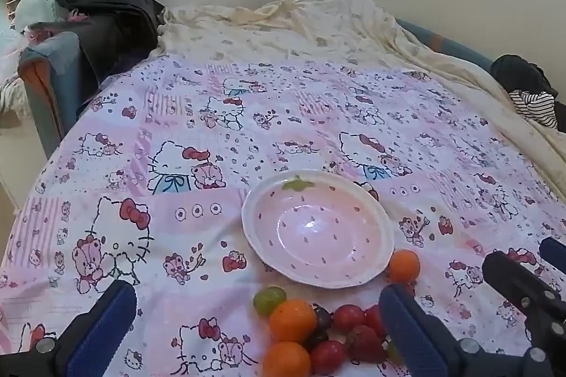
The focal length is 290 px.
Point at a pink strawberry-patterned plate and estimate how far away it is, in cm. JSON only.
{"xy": [313, 225], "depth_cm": 37.7}
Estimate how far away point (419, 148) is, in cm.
51.2
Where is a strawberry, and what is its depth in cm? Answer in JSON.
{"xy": [362, 341], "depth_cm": 22.7}
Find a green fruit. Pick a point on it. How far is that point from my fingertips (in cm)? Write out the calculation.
Where the fingertips would meet: at (256, 276), depth ≈ 13.1 cm
Green fruit: at (271, 297), depth ≈ 26.7 cm
Forward = object depth - fingertip depth = 26.7 - 13.1 = 13.6 cm
Right of the fingertips ≈ 1.5 cm
Down from the fingertips ≈ 5.7 cm
Total distance = √(forward² + right² + down²) = √(13.6² + 1.5² + 5.7²) = 14.8 cm
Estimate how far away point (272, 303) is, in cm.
26.4
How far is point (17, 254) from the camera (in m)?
0.254
